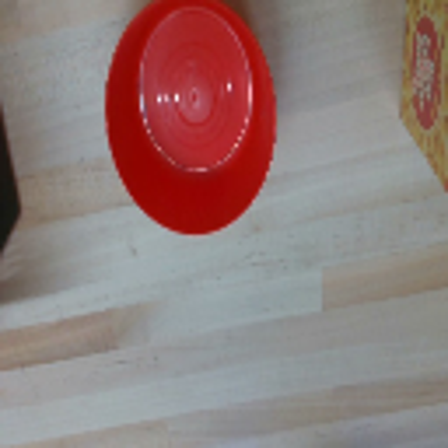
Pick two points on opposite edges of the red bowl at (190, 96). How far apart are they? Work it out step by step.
Physical size ≈ 12.8 cm
Edges: (106, 117), (274, 117)
Size in pixels = 274 - 106 = 168 px
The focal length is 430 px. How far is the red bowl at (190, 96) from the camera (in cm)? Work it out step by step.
Distance = focal length * physical size / size in pixels = 430 * 12.8 / 168 = 32.8 cm
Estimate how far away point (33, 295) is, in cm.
42.8
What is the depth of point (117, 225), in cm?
40.0
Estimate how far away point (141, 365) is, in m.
0.456
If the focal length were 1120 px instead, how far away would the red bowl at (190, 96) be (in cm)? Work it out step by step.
Distance = focal length * physical size / size in pixels = 1120 * 12.8 / 168 = 85.3 cm
